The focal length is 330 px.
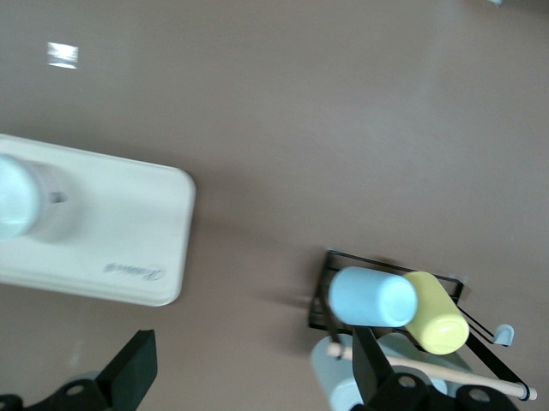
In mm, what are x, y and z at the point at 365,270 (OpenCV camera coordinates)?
(112, 77, 419)

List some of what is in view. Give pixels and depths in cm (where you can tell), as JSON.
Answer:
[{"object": "light blue cup", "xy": [373, 295], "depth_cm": 36.9}, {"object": "black wire rack", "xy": [322, 295]}, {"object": "cream tray", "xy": [129, 240], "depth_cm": 50.7}]

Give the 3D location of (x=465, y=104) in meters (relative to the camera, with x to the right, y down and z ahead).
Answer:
(0.278, -0.155, 0.487)

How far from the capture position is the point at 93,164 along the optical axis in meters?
0.48

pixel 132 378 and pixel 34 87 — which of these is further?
pixel 34 87

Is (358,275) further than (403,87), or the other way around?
(403,87)

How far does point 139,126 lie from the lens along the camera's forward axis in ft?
1.56

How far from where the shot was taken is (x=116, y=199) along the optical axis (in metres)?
0.49

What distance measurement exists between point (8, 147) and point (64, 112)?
0.320ft

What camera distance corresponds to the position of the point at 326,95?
1.567ft

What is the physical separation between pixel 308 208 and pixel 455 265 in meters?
0.26

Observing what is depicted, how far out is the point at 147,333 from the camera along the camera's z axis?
0.14 metres

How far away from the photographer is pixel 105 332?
1.766 feet

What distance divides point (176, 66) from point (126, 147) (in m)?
0.14

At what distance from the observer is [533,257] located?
0.54m

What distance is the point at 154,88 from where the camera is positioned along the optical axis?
0.47 meters

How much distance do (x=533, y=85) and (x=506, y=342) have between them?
370 mm

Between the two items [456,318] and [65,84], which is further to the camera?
[65,84]
